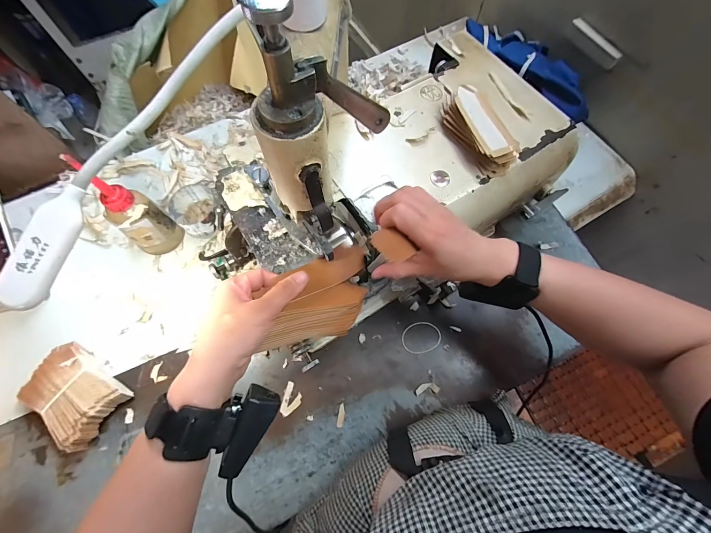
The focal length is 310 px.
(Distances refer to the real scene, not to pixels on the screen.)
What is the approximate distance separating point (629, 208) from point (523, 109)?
1.091 ft

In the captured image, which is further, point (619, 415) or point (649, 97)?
point (619, 415)

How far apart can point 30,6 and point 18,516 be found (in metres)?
1.538

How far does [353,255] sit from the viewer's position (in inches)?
13.78

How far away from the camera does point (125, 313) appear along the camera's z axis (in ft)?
1.477

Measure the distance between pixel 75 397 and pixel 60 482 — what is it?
106mm

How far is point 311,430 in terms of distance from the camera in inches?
16.18

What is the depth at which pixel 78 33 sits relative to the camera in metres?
1.372

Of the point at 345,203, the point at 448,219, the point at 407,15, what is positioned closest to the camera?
the point at 448,219

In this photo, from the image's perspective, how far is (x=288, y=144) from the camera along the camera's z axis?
201 mm

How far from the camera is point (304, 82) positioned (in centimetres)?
18.6

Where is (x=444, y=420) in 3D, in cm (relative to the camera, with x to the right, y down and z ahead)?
(9.3, 16.1, 32.6)

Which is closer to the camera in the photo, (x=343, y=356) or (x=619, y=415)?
(x=343, y=356)

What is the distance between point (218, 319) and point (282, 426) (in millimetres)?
232

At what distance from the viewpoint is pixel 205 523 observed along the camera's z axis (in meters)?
0.371

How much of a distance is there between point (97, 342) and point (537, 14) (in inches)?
35.47

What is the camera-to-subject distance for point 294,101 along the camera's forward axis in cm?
19.6

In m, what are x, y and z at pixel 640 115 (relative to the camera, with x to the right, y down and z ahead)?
(0.456, -0.241, 0.499)

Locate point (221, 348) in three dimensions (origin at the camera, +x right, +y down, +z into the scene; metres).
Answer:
(-0.105, 0.064, 0.244)

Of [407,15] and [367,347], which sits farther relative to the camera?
[407,15]

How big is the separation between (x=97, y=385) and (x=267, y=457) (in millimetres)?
225

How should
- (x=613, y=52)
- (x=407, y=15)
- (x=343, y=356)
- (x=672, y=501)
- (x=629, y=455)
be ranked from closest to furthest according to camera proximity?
(x=672, y=501)
(x=343, y=356)
(x=613, y=52)
(x=629, y=455)
(x=407, y=15)

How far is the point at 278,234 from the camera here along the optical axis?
1.169 feet
